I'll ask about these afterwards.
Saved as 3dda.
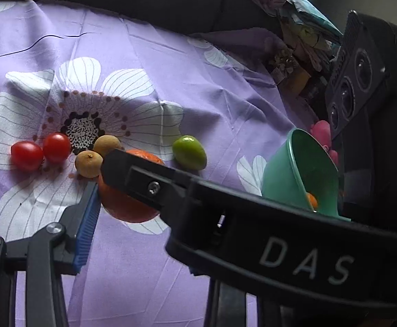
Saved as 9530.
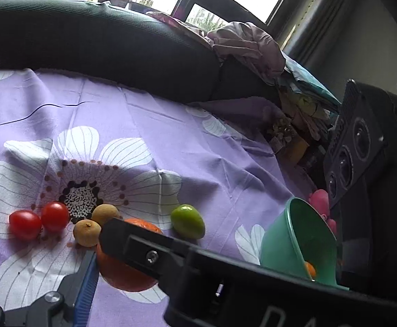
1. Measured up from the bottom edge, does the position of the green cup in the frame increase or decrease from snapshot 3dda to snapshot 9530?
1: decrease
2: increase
1
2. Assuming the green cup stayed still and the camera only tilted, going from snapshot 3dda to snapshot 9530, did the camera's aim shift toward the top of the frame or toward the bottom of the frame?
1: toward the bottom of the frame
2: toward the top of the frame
2
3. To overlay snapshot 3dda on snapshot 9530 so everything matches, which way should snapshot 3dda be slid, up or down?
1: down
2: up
1
